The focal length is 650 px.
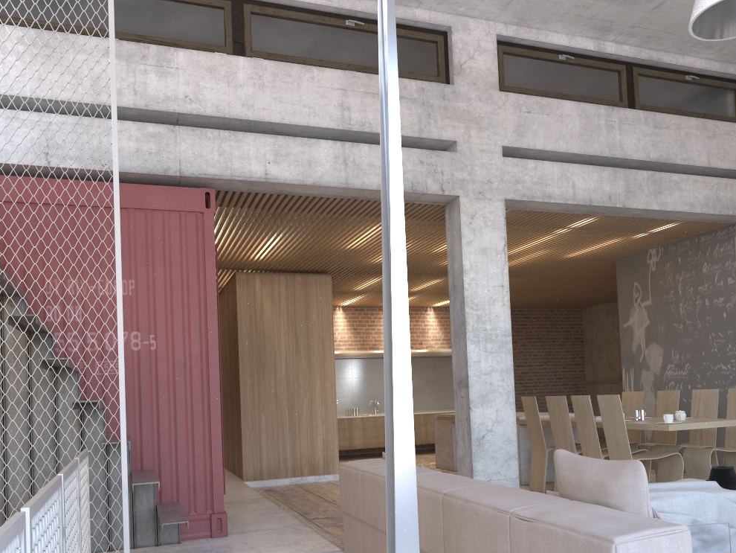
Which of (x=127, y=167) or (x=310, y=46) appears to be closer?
(x=127, y=167)

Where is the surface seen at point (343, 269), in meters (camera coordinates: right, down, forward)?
(-0.38, -0.10, 10.40)

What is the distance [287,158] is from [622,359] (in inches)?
261

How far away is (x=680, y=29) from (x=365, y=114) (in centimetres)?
376

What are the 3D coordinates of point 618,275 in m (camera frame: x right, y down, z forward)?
(3.96, 0.00, 10.41)

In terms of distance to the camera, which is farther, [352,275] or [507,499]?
[352,275]

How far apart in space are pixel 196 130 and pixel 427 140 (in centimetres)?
226

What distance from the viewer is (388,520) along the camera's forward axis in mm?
2040

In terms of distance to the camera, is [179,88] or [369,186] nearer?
[179,88]

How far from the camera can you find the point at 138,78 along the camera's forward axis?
5.88 meters

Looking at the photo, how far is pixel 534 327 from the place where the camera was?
16.1 m

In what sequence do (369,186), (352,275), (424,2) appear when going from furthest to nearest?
(352,275) → (424,2) → (369,186)

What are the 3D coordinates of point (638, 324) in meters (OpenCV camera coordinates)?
(4.12, 0.74, 9.92)

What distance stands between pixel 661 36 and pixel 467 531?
6760mm

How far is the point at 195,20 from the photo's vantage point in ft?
20.6

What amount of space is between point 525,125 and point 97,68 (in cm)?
418

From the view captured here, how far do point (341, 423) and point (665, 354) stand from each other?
6228 mm

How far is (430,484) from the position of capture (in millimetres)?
3395

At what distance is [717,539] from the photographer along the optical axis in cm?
443

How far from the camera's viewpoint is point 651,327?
9675mm

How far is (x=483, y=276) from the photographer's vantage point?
22.0 ft

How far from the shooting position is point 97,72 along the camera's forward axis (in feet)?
18.9

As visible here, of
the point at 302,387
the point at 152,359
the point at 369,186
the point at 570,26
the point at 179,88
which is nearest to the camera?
the point at 152,359
